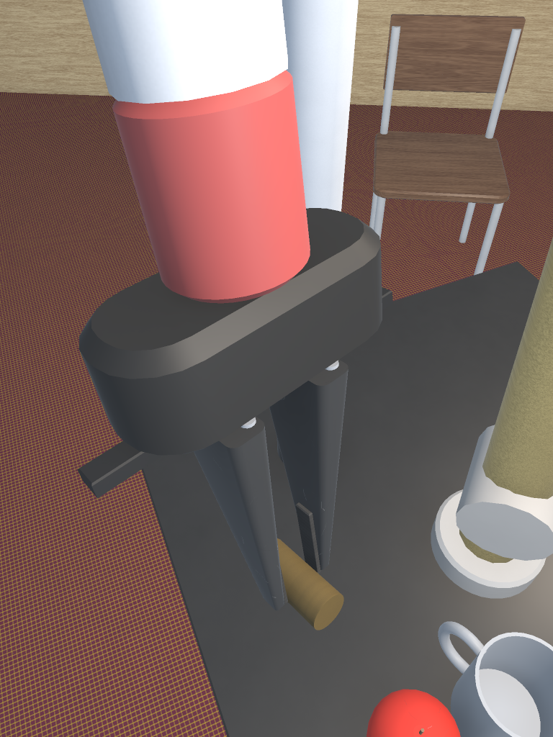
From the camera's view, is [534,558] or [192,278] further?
[534,558]

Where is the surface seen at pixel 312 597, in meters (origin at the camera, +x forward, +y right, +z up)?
(0.247, 0.015, -0.096)

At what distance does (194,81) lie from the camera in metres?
0.116

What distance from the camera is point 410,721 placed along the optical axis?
46.4 cm

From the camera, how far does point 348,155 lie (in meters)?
2.993

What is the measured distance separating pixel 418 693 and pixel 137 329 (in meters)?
0.466

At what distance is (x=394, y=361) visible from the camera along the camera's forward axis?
0.811 metres

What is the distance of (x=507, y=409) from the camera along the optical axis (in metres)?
0.448

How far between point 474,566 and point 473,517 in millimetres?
93

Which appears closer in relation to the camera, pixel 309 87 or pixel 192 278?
pixel 192 278

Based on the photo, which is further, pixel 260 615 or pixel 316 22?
pixel 260 615

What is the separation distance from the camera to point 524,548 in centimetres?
51.7

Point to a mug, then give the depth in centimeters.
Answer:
(502, 684), 53.8 centimeters

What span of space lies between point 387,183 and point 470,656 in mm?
1667

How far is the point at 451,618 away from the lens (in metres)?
0.582

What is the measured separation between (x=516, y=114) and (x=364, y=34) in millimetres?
941

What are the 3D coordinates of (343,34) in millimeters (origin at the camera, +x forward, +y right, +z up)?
(302, 34, 171)

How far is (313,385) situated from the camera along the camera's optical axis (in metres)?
0.187
